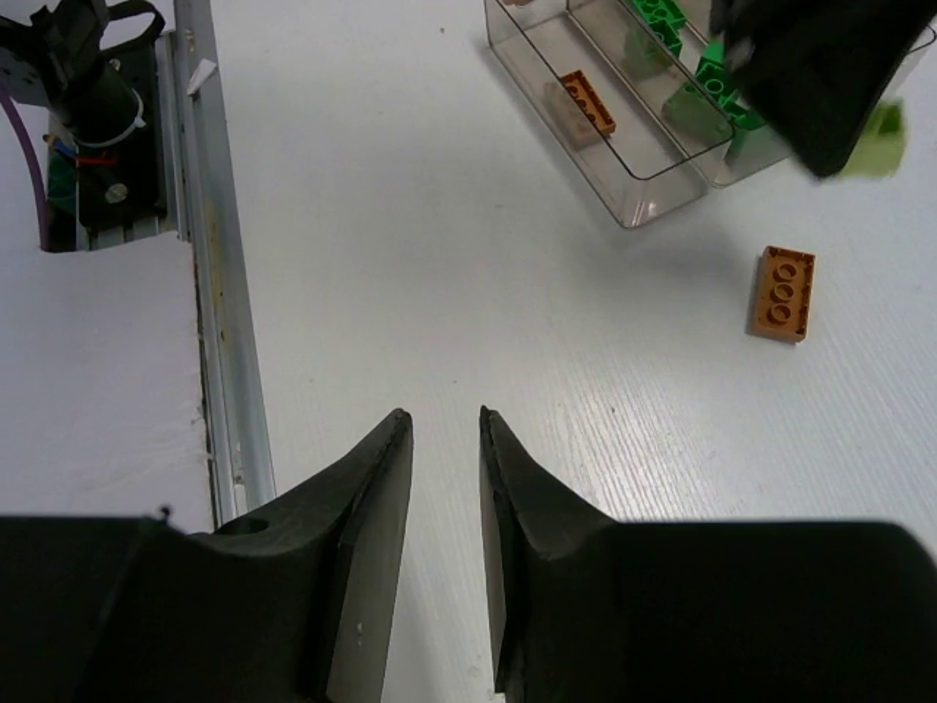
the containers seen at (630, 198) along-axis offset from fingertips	10.0in
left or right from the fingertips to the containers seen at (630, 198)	Right
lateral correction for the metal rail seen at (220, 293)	Left by 7.4in
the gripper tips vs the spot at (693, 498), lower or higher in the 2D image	Higher
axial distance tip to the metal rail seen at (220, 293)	9.3in
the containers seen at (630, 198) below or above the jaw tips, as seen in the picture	Above
